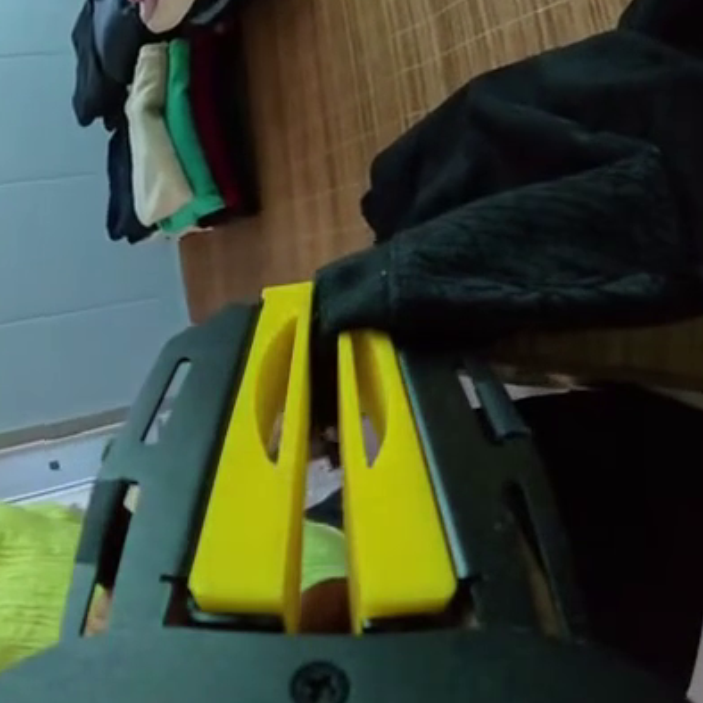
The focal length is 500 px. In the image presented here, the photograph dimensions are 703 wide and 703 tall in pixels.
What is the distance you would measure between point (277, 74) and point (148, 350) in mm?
1352

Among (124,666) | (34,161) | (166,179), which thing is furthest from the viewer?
(34,161)

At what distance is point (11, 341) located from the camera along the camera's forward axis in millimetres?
1518

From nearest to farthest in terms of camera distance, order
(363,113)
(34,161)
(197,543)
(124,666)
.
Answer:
(124,666) < (197,543) < (363,113) < (34,161)

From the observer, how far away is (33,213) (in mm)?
1496

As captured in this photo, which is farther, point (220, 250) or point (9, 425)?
point (9, 425)

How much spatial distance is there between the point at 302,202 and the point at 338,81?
0.198 meters

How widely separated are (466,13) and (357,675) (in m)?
0.527

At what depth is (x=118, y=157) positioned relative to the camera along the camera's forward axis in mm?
1066

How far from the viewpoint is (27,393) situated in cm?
157.1

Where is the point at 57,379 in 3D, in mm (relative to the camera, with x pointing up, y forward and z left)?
(-116, 1629, 1069)

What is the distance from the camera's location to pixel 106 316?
1.702 meters

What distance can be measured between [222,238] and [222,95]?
318mm

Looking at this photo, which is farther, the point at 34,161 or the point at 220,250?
the point at 34,161

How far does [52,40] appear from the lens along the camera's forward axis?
142.1cm

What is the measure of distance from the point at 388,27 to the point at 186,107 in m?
0.426

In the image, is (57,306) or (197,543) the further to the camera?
(57,306)

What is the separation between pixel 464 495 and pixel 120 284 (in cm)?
188.1

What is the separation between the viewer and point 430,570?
0.065 meters

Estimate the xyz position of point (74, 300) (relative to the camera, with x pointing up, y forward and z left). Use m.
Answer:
(0.171, 1.625, 1.004)

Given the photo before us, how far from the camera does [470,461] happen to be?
3.10 inches

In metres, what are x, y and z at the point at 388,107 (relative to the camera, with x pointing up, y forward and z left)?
(0.285, 0.540, -0.045)

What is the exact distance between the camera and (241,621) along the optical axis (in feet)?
0.200
